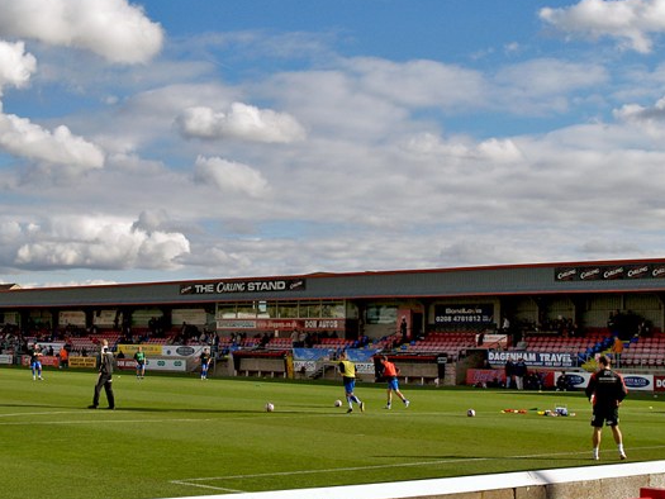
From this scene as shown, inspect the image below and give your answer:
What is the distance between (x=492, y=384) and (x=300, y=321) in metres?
20.6

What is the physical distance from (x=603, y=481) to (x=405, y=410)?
24.4 metres

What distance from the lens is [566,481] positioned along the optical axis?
268 inches

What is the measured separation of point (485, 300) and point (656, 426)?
3729 centimetres

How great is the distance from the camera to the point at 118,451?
60.1 feet

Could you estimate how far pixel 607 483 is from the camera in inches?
283

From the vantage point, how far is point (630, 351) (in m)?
54.6

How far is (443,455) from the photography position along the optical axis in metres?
19.0

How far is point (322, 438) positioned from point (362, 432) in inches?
78.7

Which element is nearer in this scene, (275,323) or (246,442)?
(246,442)

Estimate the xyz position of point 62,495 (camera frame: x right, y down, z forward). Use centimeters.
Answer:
(-344, 314, 1297)

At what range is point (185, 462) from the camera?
16.9 meters

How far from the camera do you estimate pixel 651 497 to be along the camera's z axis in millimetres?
5746

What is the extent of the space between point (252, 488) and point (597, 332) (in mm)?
48271

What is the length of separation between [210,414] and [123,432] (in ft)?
20.0

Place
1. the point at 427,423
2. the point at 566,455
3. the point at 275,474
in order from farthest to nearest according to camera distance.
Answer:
1. the point at 427,423
2. the point at 566,455
3. the point at 275,474

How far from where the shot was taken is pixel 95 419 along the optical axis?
24.9 meters

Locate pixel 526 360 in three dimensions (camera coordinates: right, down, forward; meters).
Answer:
(10.39, 5.96, 55.58)

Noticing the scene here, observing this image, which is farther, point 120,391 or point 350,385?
point 120,391

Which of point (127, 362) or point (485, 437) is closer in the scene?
point (485, 437)

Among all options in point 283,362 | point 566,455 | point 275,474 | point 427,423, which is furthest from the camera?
point 283,362

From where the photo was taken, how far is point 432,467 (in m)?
16.9

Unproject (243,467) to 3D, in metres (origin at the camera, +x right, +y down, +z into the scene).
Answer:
(-1.42, 3.49, 16.37)
